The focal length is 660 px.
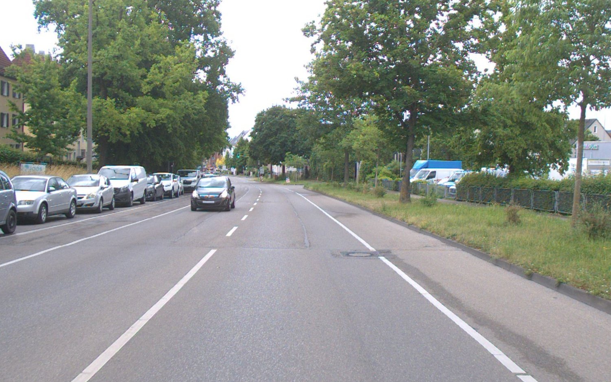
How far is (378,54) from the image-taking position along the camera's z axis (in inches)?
1152

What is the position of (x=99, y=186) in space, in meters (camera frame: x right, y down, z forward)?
(-8.63, -0.18, 27.78)

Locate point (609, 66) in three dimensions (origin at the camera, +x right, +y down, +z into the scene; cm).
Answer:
(605, -235, 1299)

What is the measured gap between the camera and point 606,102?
1272 cm

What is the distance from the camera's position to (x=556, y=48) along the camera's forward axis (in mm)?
12514

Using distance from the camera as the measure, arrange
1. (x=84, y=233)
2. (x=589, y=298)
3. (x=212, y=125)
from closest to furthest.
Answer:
1. (x=589, y=298)
2. (x=84, y=233)
3. (x=212, y=125)

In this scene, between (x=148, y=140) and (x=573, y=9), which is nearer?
(x=573, y=9)

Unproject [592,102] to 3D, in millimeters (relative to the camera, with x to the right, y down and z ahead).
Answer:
(5498, -1621, 12549)

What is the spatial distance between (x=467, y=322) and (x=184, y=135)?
52.9m

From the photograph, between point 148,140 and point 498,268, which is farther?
point 148,140

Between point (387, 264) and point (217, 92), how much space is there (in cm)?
5890

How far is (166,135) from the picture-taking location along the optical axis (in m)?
57.2

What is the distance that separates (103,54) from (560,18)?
128ft

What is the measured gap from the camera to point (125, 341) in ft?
20.2

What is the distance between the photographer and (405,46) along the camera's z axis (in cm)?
2660

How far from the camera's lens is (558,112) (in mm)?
33039

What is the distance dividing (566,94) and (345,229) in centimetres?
769

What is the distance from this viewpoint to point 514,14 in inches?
532

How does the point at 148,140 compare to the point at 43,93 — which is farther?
the point at 148,140

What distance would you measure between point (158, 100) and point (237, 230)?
3273cm

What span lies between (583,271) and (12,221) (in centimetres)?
1368

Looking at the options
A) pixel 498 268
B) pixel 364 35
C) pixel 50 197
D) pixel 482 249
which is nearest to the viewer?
pixel 498 268

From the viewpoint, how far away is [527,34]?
1372 centimetres
